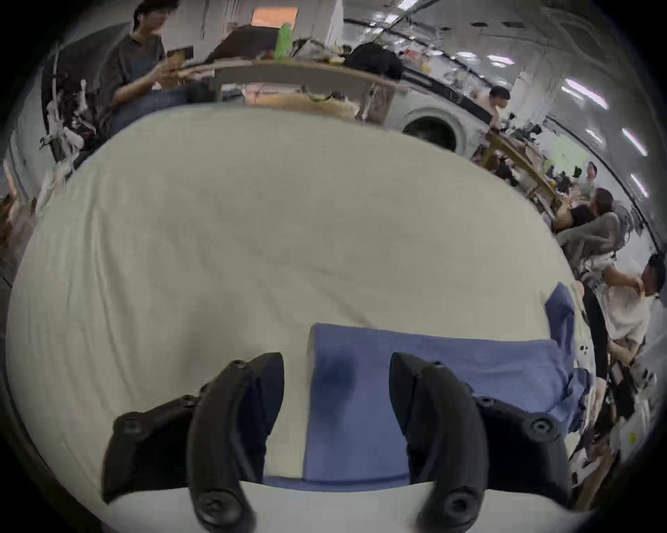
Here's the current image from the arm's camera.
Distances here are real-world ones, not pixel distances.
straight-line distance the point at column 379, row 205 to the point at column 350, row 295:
15.0 centimetres
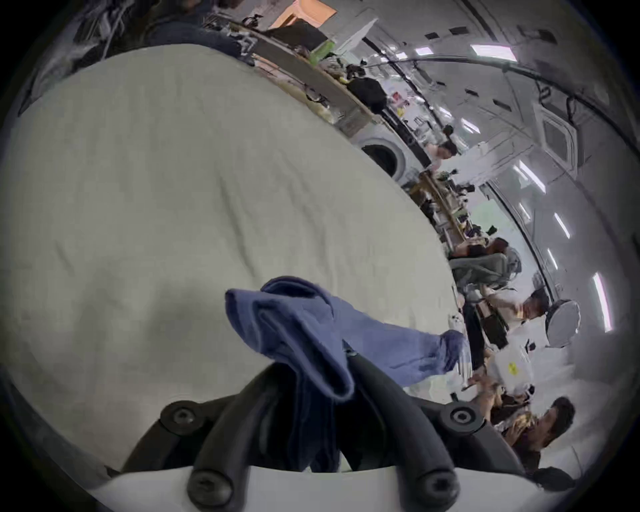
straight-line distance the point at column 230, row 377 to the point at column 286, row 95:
89.9 centimetres
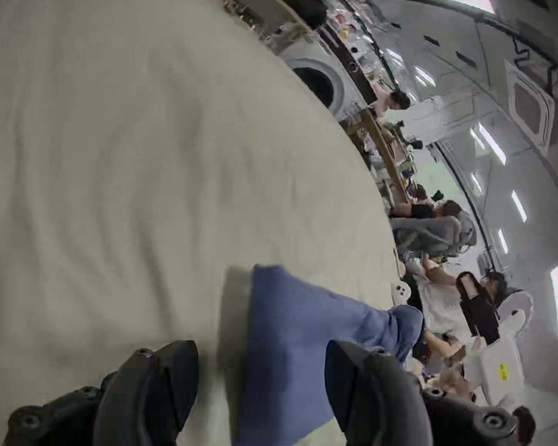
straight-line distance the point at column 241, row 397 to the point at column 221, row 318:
5.8 centimetres
